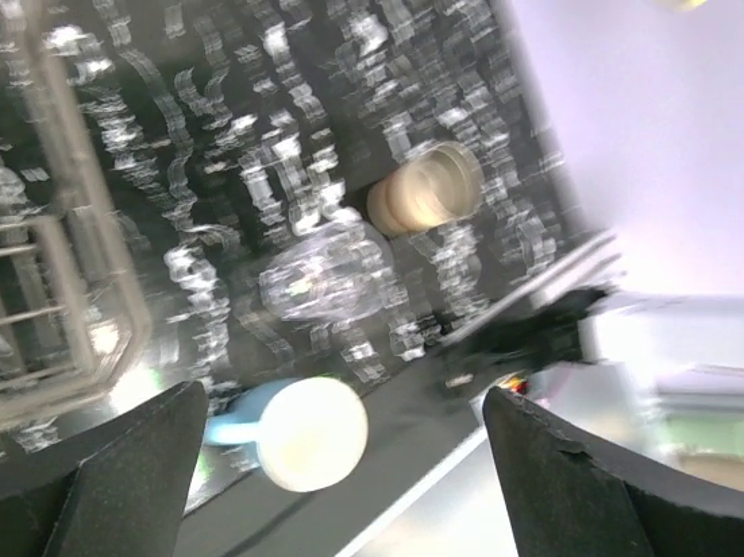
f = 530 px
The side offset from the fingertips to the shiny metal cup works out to 0.074 m right.
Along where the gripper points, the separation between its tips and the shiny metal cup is 0.360 m.
